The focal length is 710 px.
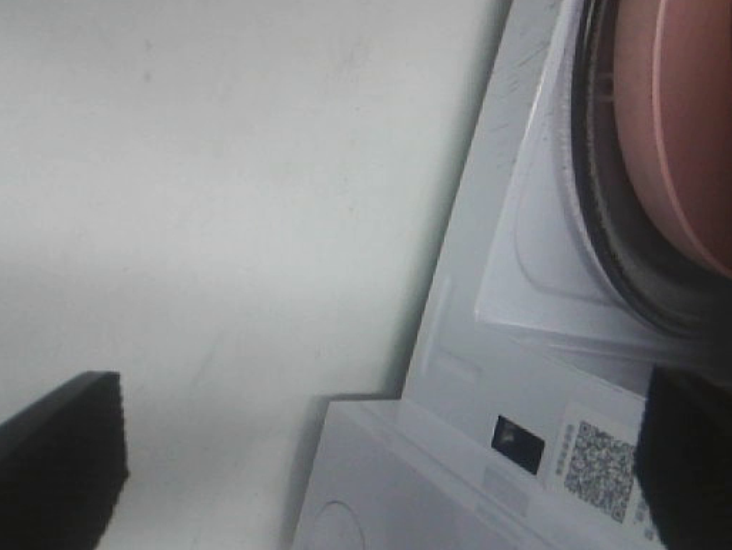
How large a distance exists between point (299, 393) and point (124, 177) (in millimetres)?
111

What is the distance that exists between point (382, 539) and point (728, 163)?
21.9 cm

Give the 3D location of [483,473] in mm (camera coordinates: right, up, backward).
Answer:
(37, -62, -226)

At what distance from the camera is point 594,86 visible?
0.27 meters

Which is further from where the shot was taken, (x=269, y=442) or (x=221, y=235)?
(x=269, y=442)

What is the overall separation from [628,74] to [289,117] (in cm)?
12.3

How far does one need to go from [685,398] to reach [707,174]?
233 millimetres

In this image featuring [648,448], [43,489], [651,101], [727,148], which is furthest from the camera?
[727,148]

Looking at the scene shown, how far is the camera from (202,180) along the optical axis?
250 millimetres

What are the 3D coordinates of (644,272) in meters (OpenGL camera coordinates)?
(0.121, 0.001, -0.307)

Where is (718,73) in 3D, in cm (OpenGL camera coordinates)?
(15.2, 8.7, -30.2)

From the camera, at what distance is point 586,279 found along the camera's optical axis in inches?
11.77

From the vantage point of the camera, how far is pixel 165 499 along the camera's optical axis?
271 mm

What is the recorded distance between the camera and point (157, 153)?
9.45 inches

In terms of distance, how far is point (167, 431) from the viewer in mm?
265

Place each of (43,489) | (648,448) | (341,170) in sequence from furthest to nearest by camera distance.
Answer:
(341,170)
(648,448)
(43,489)

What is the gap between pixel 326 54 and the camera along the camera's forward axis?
0.866 ft

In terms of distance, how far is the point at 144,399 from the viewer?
0.26 m

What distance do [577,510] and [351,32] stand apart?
18.3 cm

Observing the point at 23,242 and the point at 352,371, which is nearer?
the point at 23,242

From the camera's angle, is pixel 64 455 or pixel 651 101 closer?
pixel 64 455

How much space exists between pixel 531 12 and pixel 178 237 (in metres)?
0.16

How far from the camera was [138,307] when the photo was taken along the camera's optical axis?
249 mm
